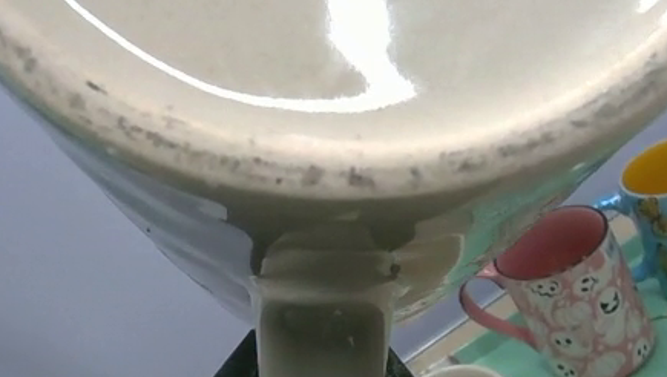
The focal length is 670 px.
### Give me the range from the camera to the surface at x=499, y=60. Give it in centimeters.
approximately 6.7 cm

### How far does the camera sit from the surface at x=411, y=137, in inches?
approximately 2.5 in

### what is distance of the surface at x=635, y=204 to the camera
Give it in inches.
approximately 19.5 in

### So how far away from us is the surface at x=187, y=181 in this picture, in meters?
approximately 0.061 m

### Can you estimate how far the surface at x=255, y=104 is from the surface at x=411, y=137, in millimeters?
approximately 15 mm

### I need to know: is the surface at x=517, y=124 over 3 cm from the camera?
yes

